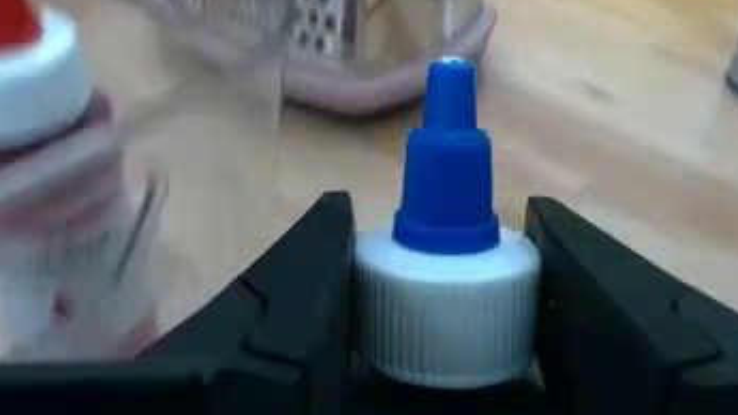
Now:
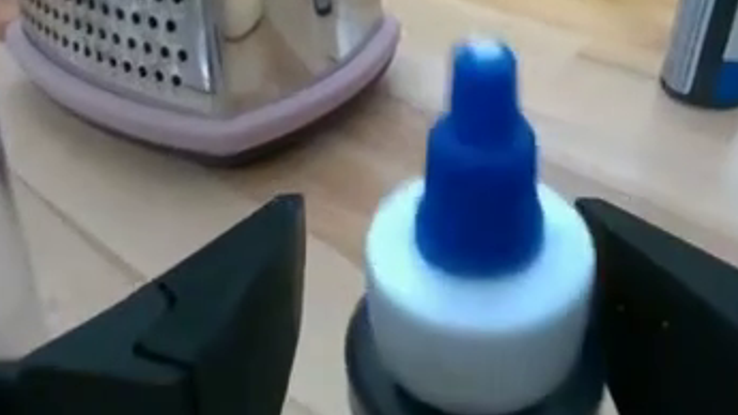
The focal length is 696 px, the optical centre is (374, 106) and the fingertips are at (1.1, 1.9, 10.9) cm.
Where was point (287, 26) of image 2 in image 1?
[406, 2]
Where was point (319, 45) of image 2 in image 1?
[430, 22]
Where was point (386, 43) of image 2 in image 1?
[487, 25]
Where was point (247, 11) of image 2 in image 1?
out of view
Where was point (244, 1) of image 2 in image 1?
out of view
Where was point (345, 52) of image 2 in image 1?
[451, 30]
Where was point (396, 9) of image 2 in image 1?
out of view
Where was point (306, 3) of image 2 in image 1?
out of view
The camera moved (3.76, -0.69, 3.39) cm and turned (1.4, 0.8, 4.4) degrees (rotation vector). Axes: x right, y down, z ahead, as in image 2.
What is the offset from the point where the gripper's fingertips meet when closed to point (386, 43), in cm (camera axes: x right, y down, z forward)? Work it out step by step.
Match in image 1: (487, 25)
Lens distortion: small
Without the rotation = (487, 25) rotated by (-1.4, -0.8, -4.4) degrees = (471, 34)
Disparity in x = 471 - 386 = 85 px
Pixels from centre = 471 - 374 = 97 px
Depth = (focal length * move right - pixels from centre * move ahead) / disparity = (696 * 3.76 - 97 * 3.39) / 85 = (2616.96 - 328.83) / 85 = 2288.13 / 85 = 26.9 cm
Right of the camera = (x - centre x) * depth / focal length = (386 - 374) * 26.9 / 696 = 0.5 cm
Down from the camera = (y - centre y) * depth / focal length = (43 - 106) * 26.9 / 696 = -2.4 cm
From the fingertips = (right, down, depth) - fingertips = (0.5, -2.4, 26.9) - (1.1, 1.9, 10.9) = (-0.6, -4.3, 16.0) cm
Between the fingers? no
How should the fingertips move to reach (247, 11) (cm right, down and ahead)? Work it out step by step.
Match in image 1: out of view, so can't triangulate
Depth by eye: about 22.2 cm
Right of the camera = (x - centre x) * depth / focal length = (247 - 374) * 22.2 / 696 = -4.1 cm
Down from the camera = (y - centre y) * depth / focal length = (11 - 106) * 22.2 / 696 = -3.0 cm
From the fingertips = (right, down, depth) - fingertips = (-4.1, -3.0, 22.2) - (1.1, 1.9, 10.9) = (-5.2, -4.9, 11.3) cm
Between the fingers? no
